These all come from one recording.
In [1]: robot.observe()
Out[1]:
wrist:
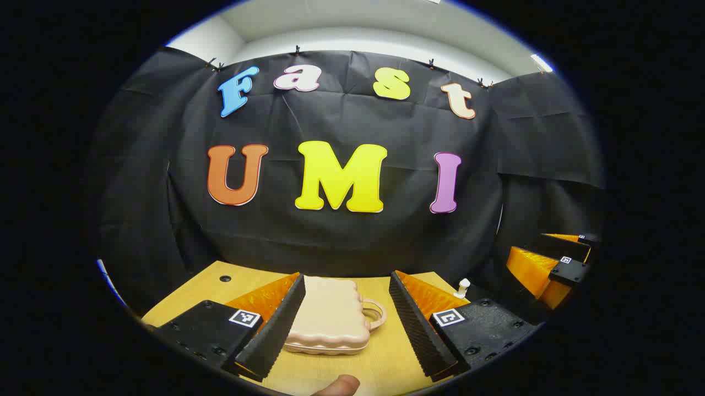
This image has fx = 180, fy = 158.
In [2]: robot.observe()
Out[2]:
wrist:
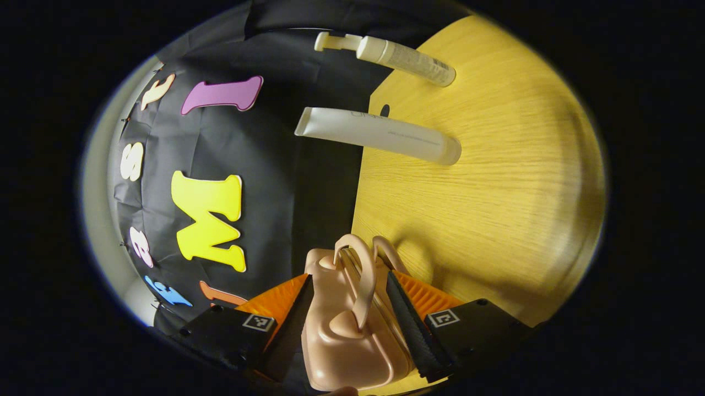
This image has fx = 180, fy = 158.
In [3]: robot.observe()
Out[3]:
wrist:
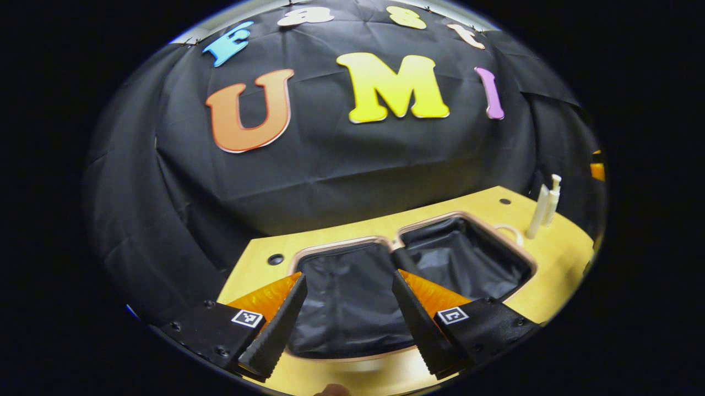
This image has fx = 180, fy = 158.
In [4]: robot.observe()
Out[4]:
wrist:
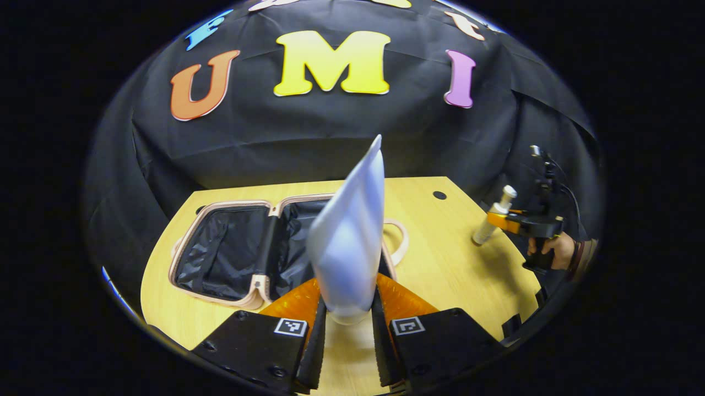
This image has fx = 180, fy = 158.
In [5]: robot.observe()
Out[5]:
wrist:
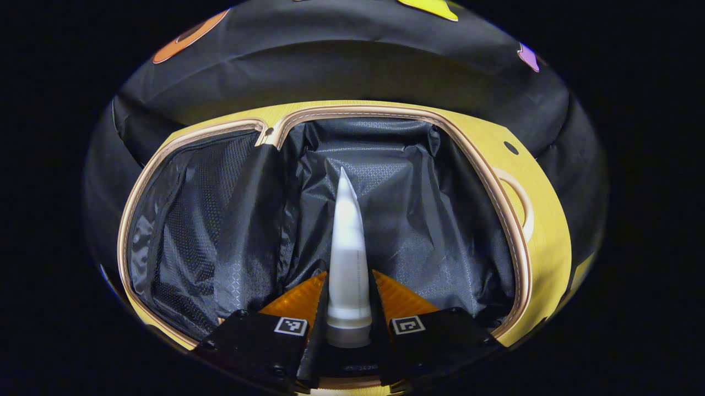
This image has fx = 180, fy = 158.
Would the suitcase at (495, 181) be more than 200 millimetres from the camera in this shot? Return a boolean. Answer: False
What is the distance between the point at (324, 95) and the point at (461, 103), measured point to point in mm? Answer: 319 millimetres.
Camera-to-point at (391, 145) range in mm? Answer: 209 millimetres.
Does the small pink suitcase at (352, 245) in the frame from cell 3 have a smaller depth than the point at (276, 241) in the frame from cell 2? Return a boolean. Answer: True
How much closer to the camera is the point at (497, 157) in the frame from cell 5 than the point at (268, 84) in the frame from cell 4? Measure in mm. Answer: 75 millimetres.
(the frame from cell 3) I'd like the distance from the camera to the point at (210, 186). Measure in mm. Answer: 440 millimetres.
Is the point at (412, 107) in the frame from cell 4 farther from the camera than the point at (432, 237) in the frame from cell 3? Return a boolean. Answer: True
